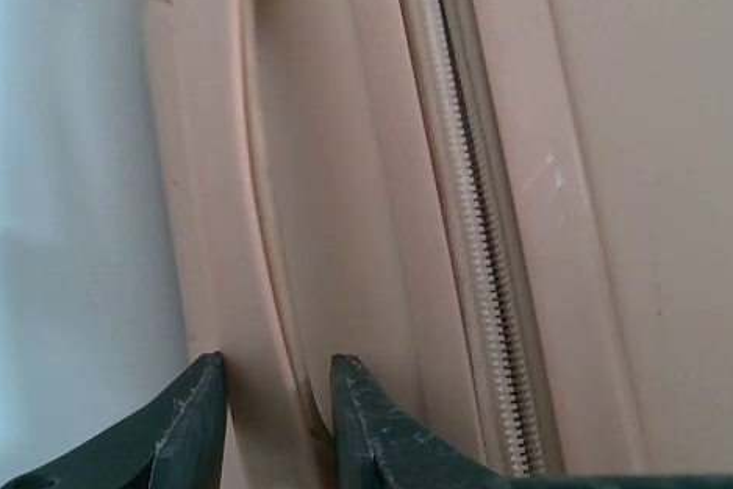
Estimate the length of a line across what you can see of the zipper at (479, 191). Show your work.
Actual size ~ 1.6 cm
Endpoints: (442, 199), (508, 186)
Size in the image = sqrt((508 - 442)**2 + (199 - 186)**2) = 67 px
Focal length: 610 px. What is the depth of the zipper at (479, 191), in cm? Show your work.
Depth = focal length * actual size / size in the image = 610 * 1.6 / 67 = 14.6 cm
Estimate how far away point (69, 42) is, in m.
0.19
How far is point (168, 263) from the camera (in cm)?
20.6
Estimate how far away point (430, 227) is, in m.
0.14
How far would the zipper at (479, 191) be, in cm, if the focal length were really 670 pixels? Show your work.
Depth = focal length * actual size / size in the image = 670 * 1.6 / 67 = 16.0 cm
